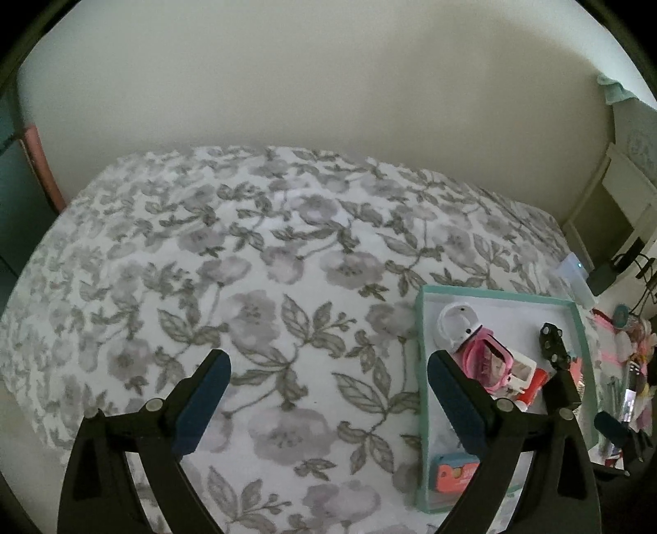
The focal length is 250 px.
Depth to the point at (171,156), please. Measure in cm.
47.8 centimeters

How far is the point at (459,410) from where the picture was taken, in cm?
7.7 centimeters

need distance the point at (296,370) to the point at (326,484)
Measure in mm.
114 millimeters

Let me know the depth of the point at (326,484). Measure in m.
0.169 meters

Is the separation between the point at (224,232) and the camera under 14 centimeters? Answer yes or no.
no

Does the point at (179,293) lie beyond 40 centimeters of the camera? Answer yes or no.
no

